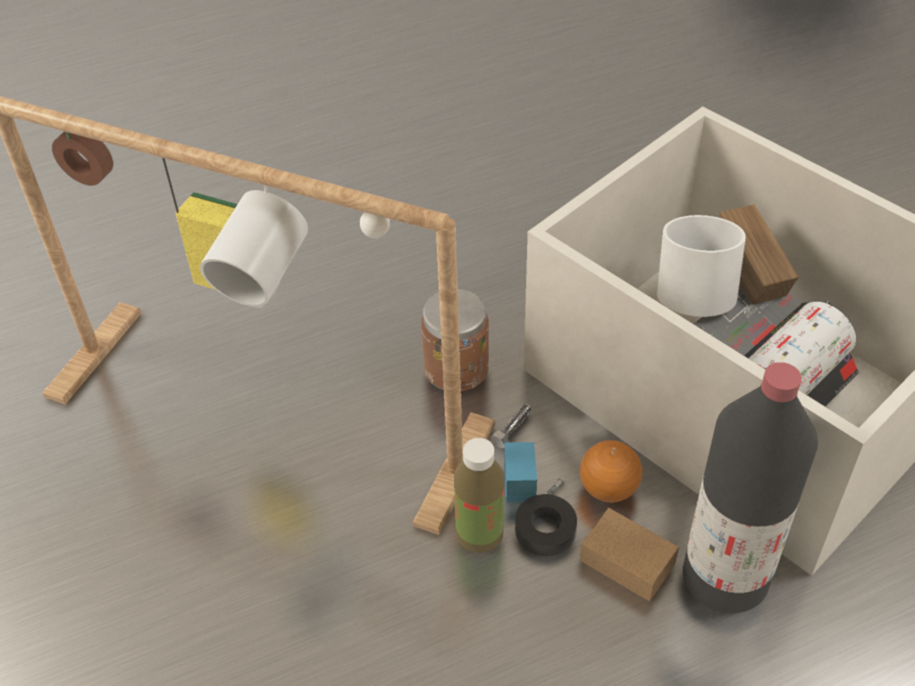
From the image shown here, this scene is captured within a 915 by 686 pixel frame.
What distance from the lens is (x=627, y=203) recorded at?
1304 millimetres

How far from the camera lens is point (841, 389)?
4.173ft

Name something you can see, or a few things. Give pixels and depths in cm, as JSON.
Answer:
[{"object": "bolt", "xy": [510, 427], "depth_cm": 128.7}, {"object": "bottle", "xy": [750, 493], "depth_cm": 99.3}]

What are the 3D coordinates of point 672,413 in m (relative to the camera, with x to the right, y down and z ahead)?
(0.223, 0.073, 1.190)

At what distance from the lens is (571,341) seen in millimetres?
1255

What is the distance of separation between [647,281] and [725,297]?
23.1cm

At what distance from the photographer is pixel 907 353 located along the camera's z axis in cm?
130.1

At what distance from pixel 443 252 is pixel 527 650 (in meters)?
0.40

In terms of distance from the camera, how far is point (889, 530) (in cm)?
120.2

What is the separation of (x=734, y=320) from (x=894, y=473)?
0.23 m

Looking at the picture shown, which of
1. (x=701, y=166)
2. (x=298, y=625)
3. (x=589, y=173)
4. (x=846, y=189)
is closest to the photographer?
(x=298, y=625)

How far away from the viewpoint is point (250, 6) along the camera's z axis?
6.294 ft

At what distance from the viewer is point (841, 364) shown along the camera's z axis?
4.173 ft

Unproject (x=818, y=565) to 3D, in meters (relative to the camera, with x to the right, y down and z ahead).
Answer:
(0.368, 0.227, 1.168)

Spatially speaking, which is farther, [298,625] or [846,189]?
[846,189]

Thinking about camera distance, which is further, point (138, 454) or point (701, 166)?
point (701, 166)

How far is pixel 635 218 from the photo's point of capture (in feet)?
4.39

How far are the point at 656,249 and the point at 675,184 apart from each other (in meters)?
0.10
